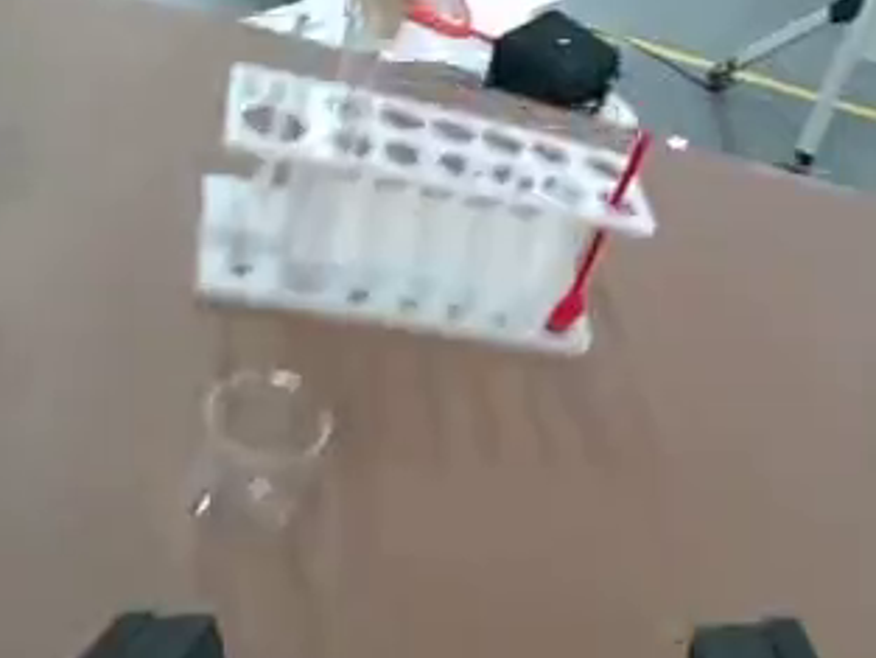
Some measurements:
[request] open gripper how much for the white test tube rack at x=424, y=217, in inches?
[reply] 4.6 in.
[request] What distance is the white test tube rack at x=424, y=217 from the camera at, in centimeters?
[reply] 56.8 cm.
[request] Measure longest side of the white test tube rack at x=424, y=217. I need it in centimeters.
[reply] 21.5 cm.
